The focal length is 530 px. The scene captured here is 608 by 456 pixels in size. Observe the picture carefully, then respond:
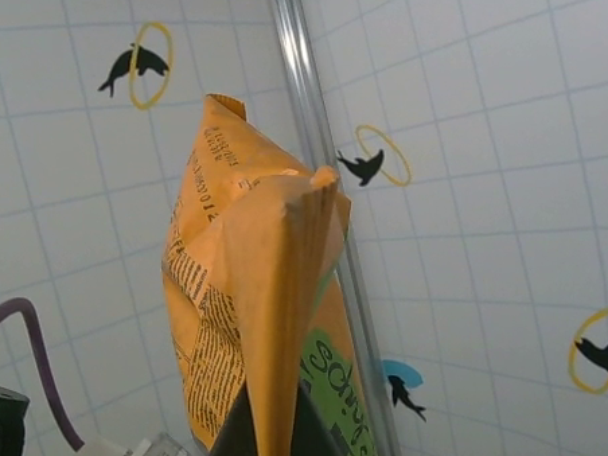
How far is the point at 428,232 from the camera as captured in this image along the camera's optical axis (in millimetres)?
704

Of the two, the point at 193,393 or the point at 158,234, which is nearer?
the point at 193,393

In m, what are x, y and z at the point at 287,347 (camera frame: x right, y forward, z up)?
(-0.002, 0.074, -0.017)

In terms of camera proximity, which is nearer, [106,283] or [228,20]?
[106,283]

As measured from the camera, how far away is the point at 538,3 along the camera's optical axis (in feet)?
1.761

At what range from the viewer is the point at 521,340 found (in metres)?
0.648

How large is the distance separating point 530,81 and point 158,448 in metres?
0.501

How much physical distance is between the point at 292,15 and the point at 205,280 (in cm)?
70.5

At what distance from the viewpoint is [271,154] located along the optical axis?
0.134 m

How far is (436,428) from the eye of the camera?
2.562 ft

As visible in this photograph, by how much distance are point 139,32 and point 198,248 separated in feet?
1.896

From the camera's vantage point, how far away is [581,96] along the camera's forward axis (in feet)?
1.745

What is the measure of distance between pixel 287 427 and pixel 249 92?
69.2 centimetres

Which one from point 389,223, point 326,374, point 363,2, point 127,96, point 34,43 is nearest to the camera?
point 326,374

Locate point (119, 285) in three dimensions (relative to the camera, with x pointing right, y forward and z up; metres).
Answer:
(-0.213, 0.593, -0.067)

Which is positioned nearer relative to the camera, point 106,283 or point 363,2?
point 106,283

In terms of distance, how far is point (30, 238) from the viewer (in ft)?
1.739

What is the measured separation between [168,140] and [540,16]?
430 mm

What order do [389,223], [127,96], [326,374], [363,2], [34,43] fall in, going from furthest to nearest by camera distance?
[389,223] > [363,2] > [127,96] > [34,43] > [326,374]

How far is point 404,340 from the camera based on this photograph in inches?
30.81

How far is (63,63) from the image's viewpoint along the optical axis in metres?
0.558

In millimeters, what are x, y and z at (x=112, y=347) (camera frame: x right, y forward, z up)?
(-217, 584, -136)

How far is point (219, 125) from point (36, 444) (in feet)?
1.696
